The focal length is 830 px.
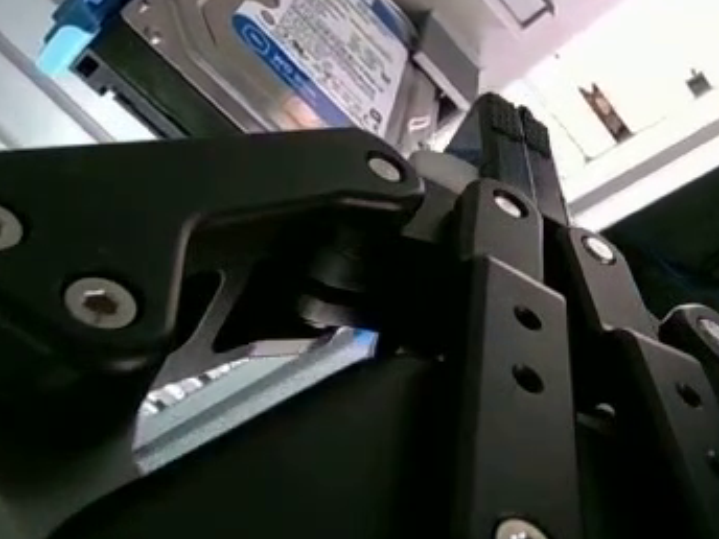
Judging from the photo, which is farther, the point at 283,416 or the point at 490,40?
the point at 490,40

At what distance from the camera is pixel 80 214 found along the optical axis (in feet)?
0.276

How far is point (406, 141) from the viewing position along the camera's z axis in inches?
10.71

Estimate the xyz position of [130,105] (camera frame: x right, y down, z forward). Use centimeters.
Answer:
(-5.7, -4.1, 21.0)

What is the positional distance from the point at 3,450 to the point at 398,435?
34mm

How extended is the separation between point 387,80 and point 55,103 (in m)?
0.188

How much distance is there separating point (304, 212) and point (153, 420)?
449 millimetres

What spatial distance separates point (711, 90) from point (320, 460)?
0.323m

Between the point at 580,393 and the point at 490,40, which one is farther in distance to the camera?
the point at 490,40

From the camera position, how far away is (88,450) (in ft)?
0.255

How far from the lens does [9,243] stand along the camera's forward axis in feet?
0.254

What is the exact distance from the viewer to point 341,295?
11.5 cm

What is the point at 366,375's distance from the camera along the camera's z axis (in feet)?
0.285

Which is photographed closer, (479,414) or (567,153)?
(479,414)

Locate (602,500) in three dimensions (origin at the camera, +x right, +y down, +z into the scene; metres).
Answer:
(0.024, 0.023, 0.083)

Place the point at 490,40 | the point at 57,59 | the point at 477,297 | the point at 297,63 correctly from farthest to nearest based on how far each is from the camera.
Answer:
the point at 490,40 → the point at 297,63 → the point at 57,59 → the point at 477,297

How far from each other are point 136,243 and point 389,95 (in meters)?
0.206

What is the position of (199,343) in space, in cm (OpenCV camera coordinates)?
(-1.9, 0.9, 10.5)

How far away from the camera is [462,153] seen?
0.491 feet

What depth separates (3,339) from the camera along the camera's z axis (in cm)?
7.3

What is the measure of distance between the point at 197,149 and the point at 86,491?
0.042 meters

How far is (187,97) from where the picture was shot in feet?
0.674

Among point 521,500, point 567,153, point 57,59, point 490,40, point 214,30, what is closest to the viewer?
point 521,500
